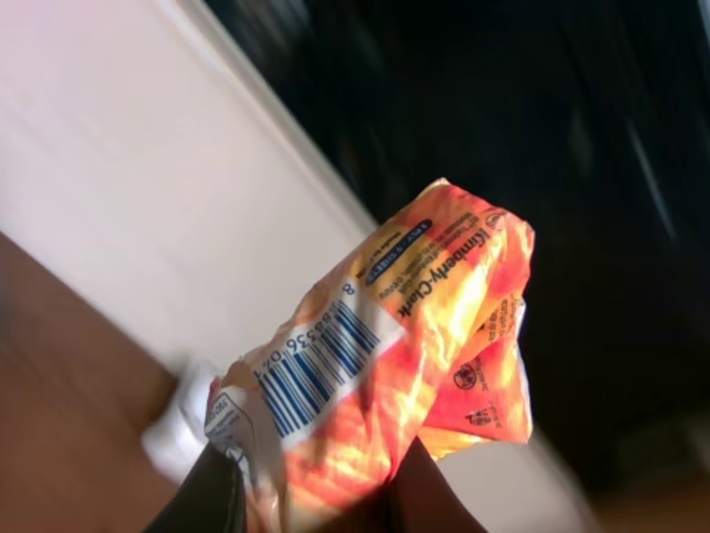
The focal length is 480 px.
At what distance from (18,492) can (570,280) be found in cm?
73.3

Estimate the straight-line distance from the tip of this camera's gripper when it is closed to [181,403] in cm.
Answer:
56.6

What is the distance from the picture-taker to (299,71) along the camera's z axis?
539mm

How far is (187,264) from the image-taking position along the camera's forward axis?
0.613 metres

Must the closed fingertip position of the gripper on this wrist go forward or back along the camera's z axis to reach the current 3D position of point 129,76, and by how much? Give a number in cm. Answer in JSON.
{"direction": "forward", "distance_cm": 38.6}

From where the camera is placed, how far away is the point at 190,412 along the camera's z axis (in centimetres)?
60.1

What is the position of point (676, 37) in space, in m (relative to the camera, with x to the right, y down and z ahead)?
(0.365, -0.260, 0.569)

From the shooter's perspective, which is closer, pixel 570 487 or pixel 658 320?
pixel 658 320

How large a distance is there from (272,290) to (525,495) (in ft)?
2.314

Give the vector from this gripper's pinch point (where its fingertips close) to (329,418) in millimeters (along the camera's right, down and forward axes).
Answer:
(4, -12, -26)

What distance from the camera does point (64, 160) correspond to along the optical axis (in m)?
0.523

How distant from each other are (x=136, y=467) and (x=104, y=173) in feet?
1.169

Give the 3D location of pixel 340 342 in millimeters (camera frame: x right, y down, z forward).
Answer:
(-2, 12, 75)

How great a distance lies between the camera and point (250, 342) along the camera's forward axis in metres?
0.697

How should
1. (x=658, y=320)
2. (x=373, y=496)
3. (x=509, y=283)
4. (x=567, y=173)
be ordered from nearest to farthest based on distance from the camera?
(x=373, y=496)
(x=509, y=283)
(x=567, y=173)
(x=658, y=320)

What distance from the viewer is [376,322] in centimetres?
7.6

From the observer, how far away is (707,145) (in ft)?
2.099

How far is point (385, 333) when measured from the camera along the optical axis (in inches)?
2.94

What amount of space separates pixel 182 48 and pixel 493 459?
0.847 meters

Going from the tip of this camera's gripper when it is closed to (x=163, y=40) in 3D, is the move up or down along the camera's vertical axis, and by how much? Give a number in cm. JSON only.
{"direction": "up", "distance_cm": 26.0}

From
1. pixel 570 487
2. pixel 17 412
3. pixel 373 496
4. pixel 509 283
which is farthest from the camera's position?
pixel 570 487

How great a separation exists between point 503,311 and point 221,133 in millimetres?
493

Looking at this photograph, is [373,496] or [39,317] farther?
[39,317]

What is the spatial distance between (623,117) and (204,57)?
19.68 inches

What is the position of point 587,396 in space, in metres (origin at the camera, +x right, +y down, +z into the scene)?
(0.404, 0.226, 0.862)

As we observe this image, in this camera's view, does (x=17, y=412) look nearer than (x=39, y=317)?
Yes

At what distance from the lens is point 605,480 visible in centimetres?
99.5
